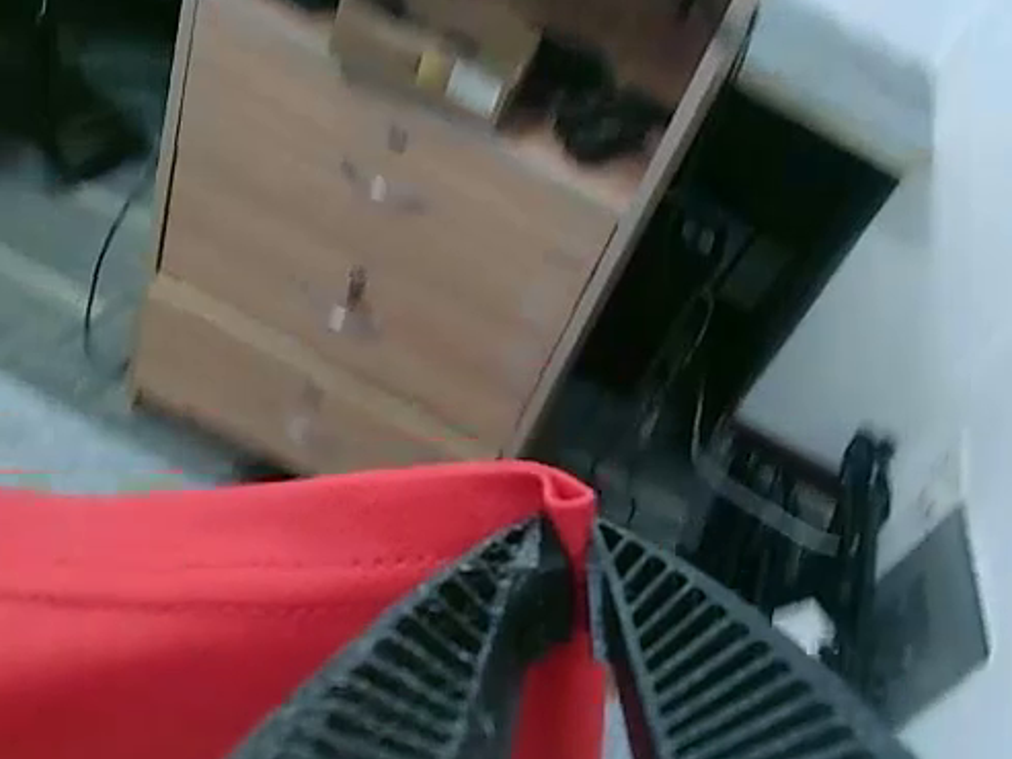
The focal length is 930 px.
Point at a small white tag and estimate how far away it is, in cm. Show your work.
Pixel: (471, 89)
Edge pixels: (451, 77), (498, 98)
Apparent size = √((498 - 451)² + (98 - 77)²) = 51 px
True size ≈ 4.9 cm
Distance from the camera = focal length × true size / apparent size = 930 × 4.9 / 51 = 89.4 cm
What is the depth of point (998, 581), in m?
1.032
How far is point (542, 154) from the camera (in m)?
0.939
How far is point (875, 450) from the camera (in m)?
1.444
